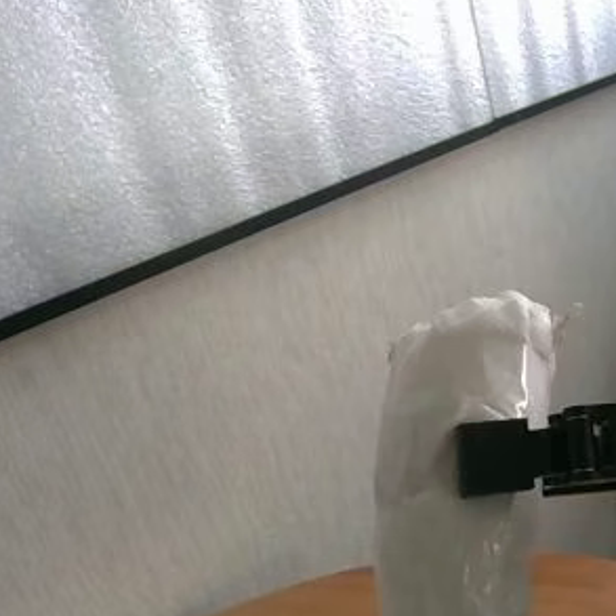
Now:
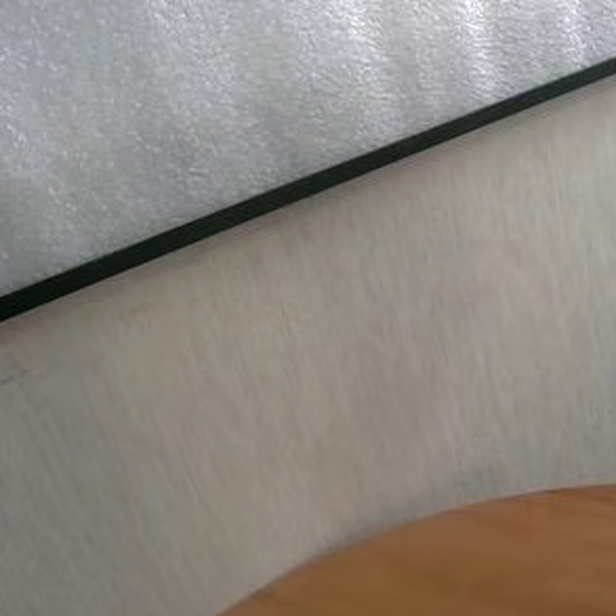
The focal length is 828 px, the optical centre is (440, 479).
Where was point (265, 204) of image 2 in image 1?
[29, 319]
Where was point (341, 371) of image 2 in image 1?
[125, 474]
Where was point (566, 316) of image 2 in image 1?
[350, 404]
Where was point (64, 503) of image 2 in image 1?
out of view
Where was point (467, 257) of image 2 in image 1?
[246, 356]
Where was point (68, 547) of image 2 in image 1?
out of view
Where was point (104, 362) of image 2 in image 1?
out of view
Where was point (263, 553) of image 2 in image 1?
out of view
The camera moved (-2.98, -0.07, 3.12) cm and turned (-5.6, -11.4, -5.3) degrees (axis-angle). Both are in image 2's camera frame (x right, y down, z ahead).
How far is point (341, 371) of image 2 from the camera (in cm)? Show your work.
Same point in image 1: (125, 474)
Lens distortion: small
Corrected for the turn = (125, 474) rotated by (5.6, 11.4, 5.3) degrees = (306, 375)
Parallax in x = 306 - 341 = -35 px
Pixels from centre = 306 - 440 = -134 px
Depth = (focal length × move right - pixels from centre × move ahead) / parallax = (828 × (-2.98) - (-134) × 3.12) / (-35) = (-2467.44 - (-418.08)) / (-35) = -2049.36 / (-35) = 58.6 cm
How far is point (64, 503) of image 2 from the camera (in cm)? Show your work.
Same point in image 1: out of view, so can't triangulate
Depth ≈ 48.6 cm
